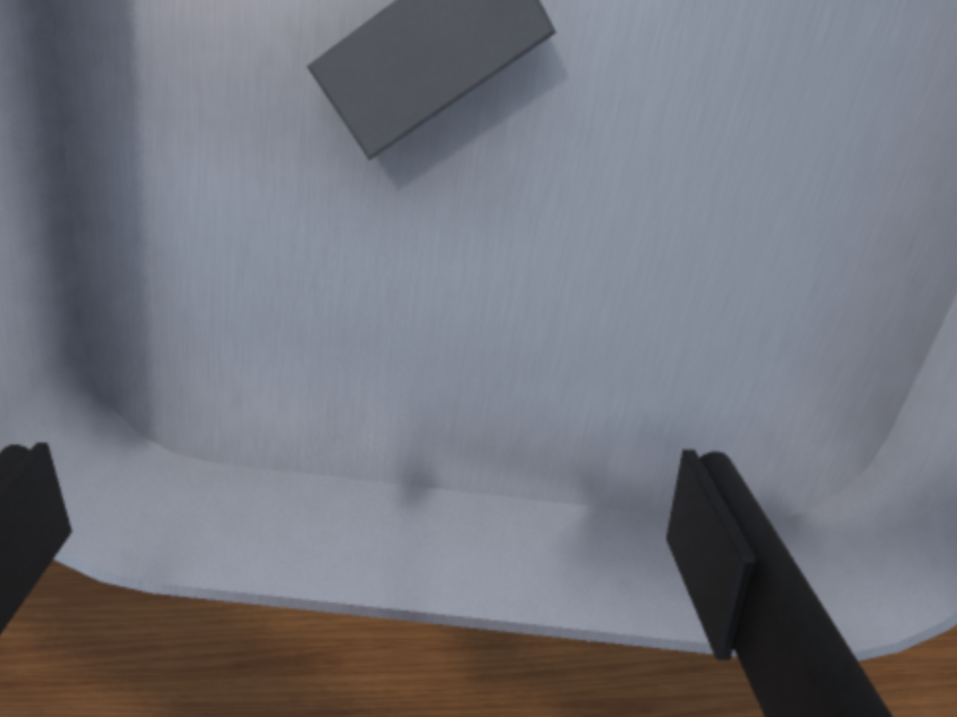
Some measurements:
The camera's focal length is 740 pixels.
In the photo, the bin at (x=491, y=257) is found to the right of the gripper.
In the photo, the spot at (x=238, y=275) is found to the left of the gripper.
In the photo, the spot at (x=609, y=174) is found to the right of the gripper.
In the photo, the spot at (x=180, y=350) is found to the left of the gripper.
The gripper is lined up with the block at (x=434, y=44) once it moves 0.8 cm to the right and 5.0 cm up.
Along where the gripper points, the separation between its tips and the bin at (x=491, y=257) is 14.0 cm.
